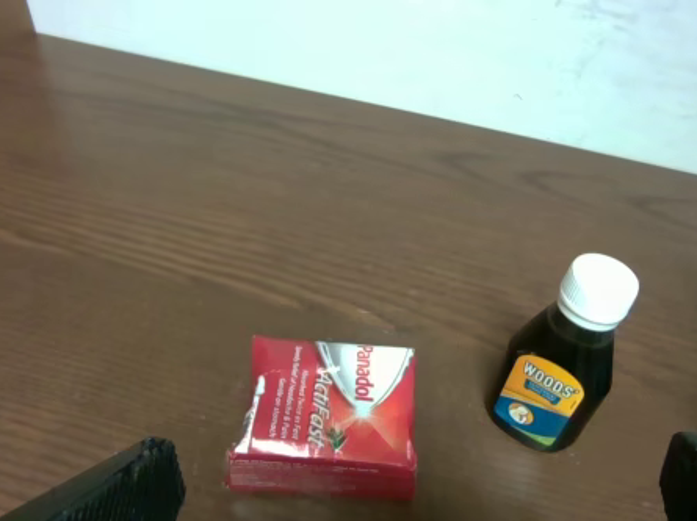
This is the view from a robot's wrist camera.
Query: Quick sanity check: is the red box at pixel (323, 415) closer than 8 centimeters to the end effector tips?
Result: no
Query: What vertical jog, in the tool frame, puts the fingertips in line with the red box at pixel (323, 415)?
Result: 8.8 centimeters down
